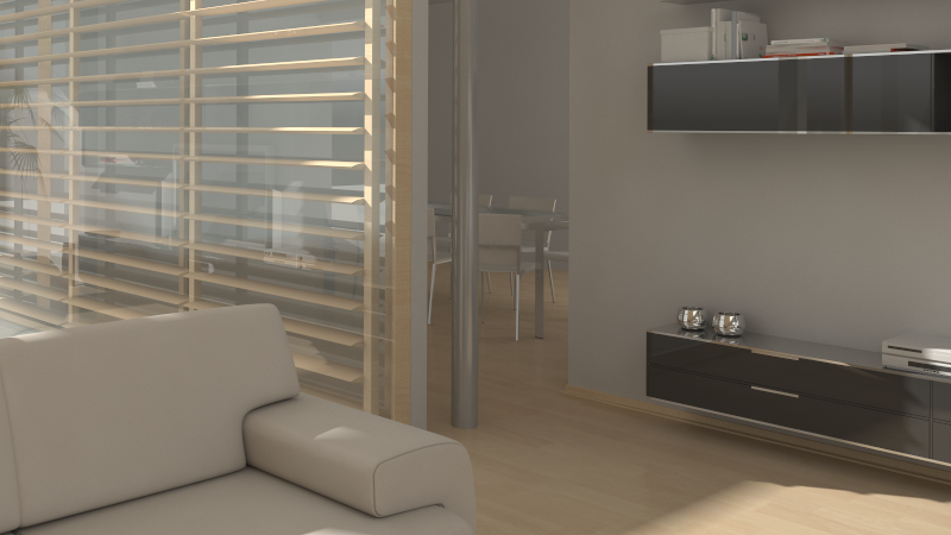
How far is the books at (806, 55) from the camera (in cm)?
434.5
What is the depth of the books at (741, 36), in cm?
457.2
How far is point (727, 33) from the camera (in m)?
4.628
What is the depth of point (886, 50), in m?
4.131
